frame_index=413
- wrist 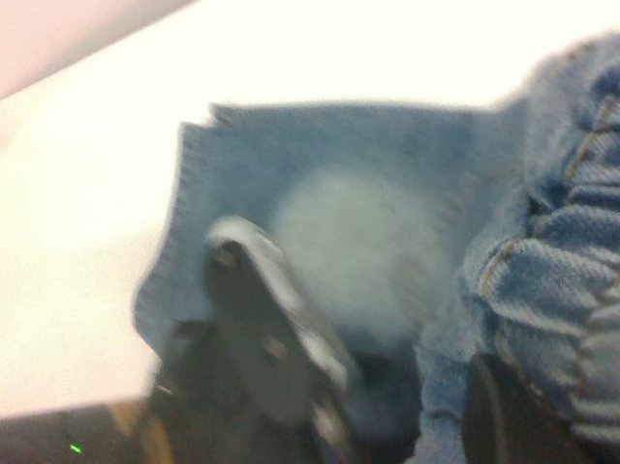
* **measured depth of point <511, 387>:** 10.6 cm
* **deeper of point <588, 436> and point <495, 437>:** point <588, 436>
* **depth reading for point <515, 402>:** 10.1 cm
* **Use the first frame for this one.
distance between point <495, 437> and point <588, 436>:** 3.2 cm
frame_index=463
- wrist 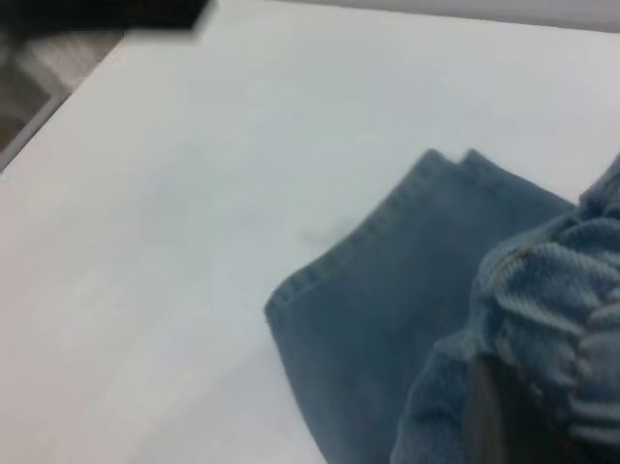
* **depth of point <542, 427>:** 9.4 cm
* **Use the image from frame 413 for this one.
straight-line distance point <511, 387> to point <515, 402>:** 0.6 cm
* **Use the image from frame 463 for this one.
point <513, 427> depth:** 9.3 cm
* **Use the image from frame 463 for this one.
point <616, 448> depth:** 10.6 cm
